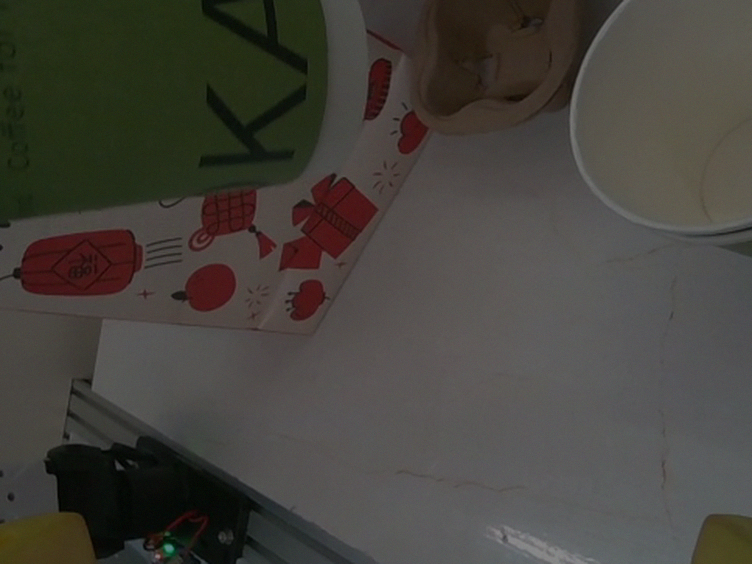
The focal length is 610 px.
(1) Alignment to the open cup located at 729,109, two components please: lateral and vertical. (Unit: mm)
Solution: 141 right / 40 up
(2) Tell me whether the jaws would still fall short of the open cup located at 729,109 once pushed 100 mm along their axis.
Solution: yep
